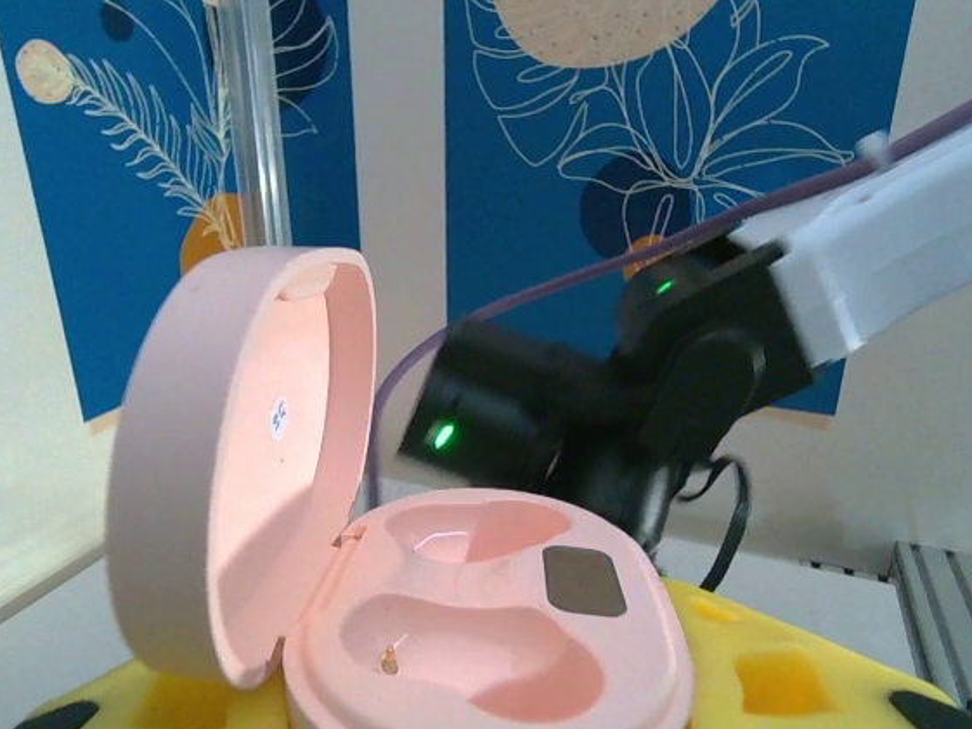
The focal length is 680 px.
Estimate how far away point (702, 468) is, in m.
0.28
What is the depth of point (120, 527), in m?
0.05
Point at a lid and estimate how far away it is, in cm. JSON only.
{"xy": [278, 333], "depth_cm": 8.0}
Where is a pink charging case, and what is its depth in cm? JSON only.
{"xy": [458, 636], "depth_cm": 7.0}
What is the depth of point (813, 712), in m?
0.07
